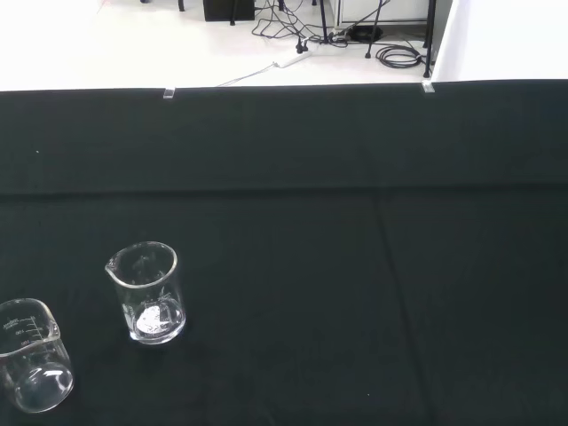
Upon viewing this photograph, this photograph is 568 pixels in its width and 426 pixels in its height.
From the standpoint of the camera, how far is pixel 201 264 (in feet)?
2.27

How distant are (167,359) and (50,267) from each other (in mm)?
218

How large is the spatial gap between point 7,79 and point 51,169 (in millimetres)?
2082

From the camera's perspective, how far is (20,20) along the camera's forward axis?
314.4 cm

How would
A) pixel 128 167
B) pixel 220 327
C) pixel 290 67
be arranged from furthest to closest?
pixel 290 67 → pixel 128 167 → pixel 220 327

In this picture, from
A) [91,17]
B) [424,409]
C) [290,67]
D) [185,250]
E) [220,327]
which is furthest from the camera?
[91,17]

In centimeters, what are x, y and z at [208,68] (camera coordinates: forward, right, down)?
(271.9, -39.2, -72.7)

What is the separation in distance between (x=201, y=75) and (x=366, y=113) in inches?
72.42

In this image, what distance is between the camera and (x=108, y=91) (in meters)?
1.04

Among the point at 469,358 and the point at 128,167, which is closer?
the point at 469,358

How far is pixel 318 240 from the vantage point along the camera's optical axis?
725 millimetres

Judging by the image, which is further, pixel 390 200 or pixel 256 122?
pixel 256 122

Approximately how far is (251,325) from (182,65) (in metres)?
2.35

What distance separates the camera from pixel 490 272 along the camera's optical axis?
68.1 centimetres

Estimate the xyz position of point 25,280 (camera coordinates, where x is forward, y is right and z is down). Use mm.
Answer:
(673, -321, 81)

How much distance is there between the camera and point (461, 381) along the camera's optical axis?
566mm

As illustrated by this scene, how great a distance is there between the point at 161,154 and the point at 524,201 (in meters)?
0.56

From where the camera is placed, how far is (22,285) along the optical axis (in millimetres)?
665

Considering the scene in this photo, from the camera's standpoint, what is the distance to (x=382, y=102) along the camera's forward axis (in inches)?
39.75

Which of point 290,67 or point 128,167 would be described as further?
point 290,67

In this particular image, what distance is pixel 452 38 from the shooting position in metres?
1.69

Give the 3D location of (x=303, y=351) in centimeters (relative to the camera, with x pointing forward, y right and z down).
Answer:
(59.3, 1.8, 15.0)

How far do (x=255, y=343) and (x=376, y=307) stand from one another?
0.15 metres
